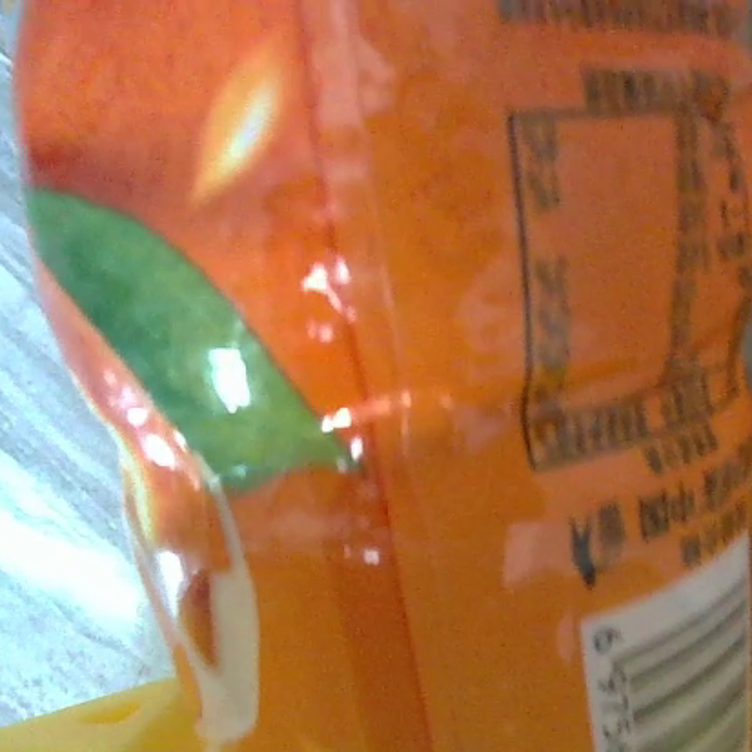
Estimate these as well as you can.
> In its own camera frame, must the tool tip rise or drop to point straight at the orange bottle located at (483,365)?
Up
